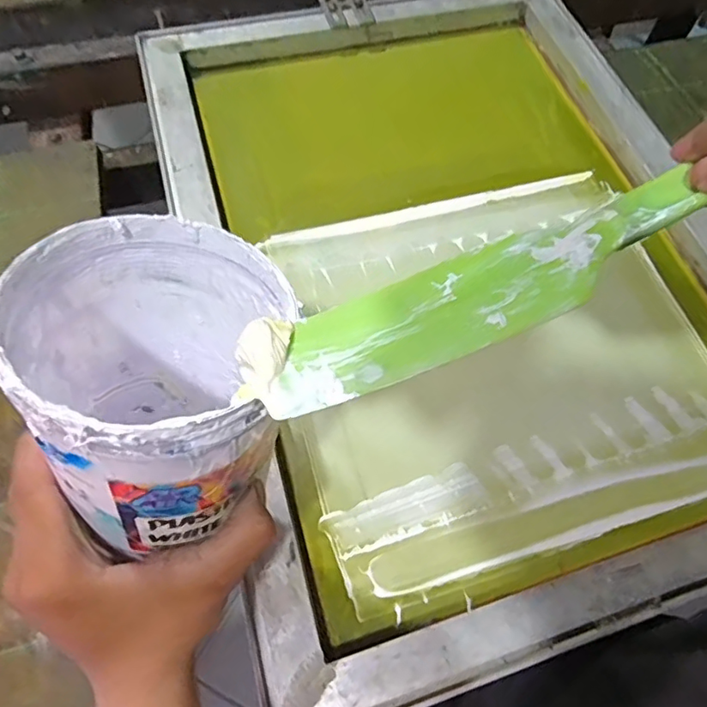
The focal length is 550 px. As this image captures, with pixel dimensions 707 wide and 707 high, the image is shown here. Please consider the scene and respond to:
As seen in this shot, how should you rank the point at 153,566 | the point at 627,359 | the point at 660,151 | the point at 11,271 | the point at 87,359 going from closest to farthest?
the point at 11,271 < the point at 153,566 < the point at 87,359 < the point at 627,359 < the point at 660,151

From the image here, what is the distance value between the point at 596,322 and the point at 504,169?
0.670 ft

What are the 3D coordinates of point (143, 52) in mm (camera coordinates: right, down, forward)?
(-211, -306, 607)

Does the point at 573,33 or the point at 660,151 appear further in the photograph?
the point at 573,33

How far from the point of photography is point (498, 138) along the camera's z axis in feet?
1.92

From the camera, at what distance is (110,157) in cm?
68.9

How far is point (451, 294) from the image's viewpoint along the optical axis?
192 mm

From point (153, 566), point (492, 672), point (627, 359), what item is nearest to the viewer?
point (153, 566)

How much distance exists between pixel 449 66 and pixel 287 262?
12.15 inches

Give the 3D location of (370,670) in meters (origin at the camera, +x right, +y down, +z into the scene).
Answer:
(0.011, 0.187, 0.317)

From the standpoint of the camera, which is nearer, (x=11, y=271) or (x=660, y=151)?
(x=11, y=271)

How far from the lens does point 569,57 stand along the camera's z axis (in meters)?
0.59

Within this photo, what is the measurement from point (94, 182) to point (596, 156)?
502 mm

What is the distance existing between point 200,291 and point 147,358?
5.4 centimetres

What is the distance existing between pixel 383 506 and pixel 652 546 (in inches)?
7.11

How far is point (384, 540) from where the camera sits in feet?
1.23

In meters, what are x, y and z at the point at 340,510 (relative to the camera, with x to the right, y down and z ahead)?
(-0.008, 0.112, 0.391)

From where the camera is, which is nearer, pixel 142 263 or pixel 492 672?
pixel 142 263

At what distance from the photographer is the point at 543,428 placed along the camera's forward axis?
40.8 cm

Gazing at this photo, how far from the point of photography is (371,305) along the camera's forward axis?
20.1 cm

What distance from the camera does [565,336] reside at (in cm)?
44.6

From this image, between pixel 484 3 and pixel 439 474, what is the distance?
1.824ft

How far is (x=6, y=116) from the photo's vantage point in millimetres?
667
